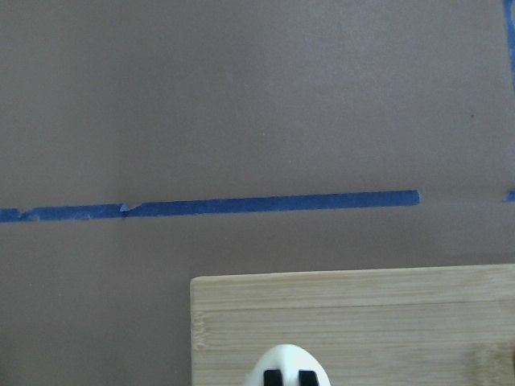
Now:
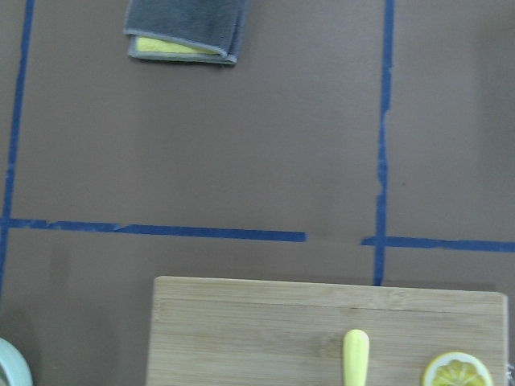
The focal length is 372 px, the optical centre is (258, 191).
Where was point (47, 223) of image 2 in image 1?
[20, 213]
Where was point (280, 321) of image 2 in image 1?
[404, 332]
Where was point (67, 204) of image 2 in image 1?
[47, 182]
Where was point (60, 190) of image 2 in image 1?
[37, 163]
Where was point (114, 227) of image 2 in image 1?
[120, 209]
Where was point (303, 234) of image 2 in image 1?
[415, 193]
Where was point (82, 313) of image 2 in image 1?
[79, 346]
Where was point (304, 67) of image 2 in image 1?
out of view
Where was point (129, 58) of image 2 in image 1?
out of view
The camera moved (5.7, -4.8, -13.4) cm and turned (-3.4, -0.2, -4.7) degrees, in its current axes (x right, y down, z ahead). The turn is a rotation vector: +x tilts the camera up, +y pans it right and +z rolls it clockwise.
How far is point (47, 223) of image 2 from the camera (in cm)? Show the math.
Match in image 1: (20, 213)
Lens distortion: small
Corrected for the turn = (20, 213) rotated by (3.4, 0.2, 4.7) degrees = (22, 171)
Shift in y = 171 - 223 = -52 px
Pixels from centre = 171 - 191 = -20 px
Depth = (focal length * move down - pixels from centre * move ahead) / shift = (372 * (-4.8) - (-20) * (-13.4)) / (-52) = (-1785.6 - 268) / (-52) = -2053.6 / (-52) = 39.5 cm
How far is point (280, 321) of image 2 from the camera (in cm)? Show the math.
Match in image 1: (404, 332)
Lens distortion: small
Corrected for the turn = (404, 332) rotated by (3.4, 0.2, 4.7) degrees = (391, 319)
Shift in x = 391 - 280 = 111 px
Pixels from centre = 391 - 258 = 133 px
Depth = (focal length * move right - pixels from centre * move ahead) / shift = (372 * 5.7 - 133 * (-13.4)) / 111 = (2120.4 - (-1782.2)) / 111 = 3902.6 / 111 = 35.2 cm
